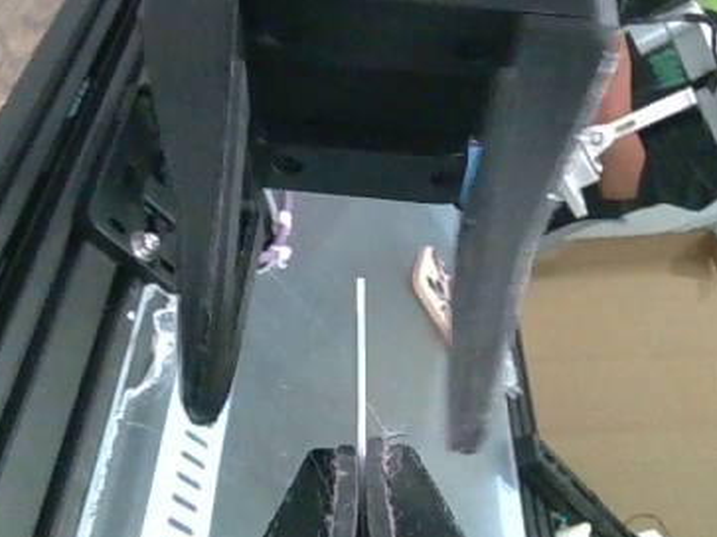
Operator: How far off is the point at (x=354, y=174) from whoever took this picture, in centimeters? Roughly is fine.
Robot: 20 centimeters or so.
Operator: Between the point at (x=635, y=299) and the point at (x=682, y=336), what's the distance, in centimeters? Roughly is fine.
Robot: I get 26 centimeters.
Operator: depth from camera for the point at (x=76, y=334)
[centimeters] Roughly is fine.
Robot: Approximately 34 centimeters.
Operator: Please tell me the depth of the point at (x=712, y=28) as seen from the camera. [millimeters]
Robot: Roughly 710 millimeters from the viewpoint.
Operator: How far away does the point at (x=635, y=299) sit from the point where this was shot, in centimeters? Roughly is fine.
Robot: I'd estimate 337 centimeters.
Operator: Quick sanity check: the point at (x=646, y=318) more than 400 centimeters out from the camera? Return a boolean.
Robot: false
